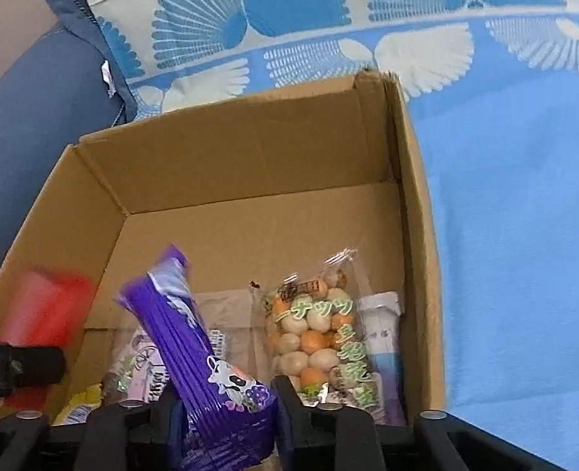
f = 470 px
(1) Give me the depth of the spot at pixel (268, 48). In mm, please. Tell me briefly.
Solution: About 607 mm from the camera.
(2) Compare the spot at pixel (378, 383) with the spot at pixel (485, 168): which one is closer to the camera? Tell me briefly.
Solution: Pretty sure it's the spot at pixel (378, 383).
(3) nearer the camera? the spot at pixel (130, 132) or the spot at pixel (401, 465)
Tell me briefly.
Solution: Closer: the spot at pixel (401, 465)
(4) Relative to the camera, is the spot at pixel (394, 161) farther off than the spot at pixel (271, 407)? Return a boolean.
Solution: true
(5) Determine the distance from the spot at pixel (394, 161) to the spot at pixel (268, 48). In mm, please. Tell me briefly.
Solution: 328 mm
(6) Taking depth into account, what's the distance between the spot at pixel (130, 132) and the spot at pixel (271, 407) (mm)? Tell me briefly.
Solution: 316 mm
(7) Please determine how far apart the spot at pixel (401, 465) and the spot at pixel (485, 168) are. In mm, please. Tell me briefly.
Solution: The distance is about 366 mm.
